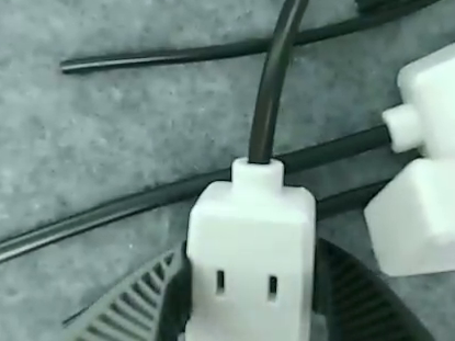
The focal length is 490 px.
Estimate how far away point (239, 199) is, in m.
0.105
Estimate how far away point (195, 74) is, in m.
0.112
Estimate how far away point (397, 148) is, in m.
0.114
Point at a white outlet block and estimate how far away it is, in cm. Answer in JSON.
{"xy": [250, 306], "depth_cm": 11.0}
